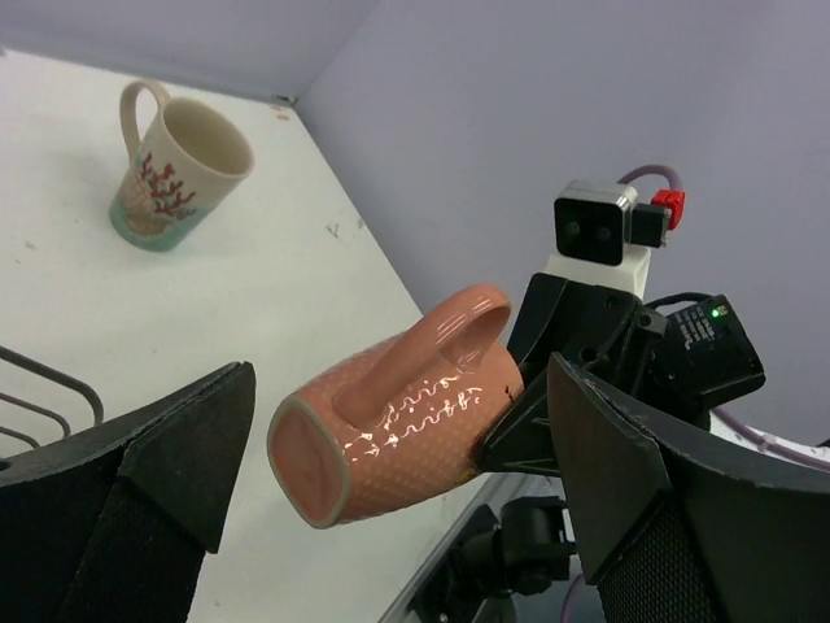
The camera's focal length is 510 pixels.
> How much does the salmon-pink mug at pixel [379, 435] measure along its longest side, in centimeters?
11.8
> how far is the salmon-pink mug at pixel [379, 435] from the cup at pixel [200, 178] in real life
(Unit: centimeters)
35.6
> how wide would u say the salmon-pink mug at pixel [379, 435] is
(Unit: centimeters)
7.0
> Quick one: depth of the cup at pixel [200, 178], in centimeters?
45.0
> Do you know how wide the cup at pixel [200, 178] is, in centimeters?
14.0
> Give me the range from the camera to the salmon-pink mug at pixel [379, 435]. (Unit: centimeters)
19.5
